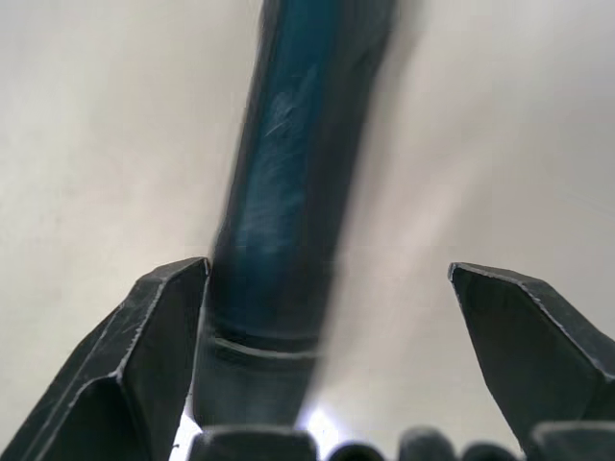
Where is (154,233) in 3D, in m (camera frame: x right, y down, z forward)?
(-0.049, 0.002, 0.120)

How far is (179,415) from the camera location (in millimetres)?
74

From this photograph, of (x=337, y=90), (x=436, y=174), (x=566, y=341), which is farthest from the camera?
(x=436, y=174)

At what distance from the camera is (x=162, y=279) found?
75 millimetres

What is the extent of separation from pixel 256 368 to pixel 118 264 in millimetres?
63

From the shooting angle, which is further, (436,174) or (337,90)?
(436,174)

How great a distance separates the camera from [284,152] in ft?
0.291

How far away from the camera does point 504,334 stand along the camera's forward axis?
3.11 inches

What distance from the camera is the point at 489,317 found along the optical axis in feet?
0.278

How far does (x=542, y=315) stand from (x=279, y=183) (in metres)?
0.060

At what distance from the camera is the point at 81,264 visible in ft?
0.407

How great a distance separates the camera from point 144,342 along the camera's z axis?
2.49 inches

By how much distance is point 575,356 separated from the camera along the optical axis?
6.1 cm

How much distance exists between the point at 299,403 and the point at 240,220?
0.051 meters

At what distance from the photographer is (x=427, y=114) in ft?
0.362

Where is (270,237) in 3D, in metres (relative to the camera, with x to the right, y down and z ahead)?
(-0.009, 0.002, 0.089)

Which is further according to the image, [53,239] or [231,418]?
[53,239]

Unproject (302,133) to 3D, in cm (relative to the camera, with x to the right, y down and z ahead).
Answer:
(-0.1, -2.3, 8.9)

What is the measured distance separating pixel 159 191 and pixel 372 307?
2.94 inches

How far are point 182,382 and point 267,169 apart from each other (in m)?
0.050

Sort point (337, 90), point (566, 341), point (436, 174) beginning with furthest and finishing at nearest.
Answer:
1. point (436, 174)
2. point (337, 90)
3. point (566, 341)

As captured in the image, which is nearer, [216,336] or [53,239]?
[216,336]
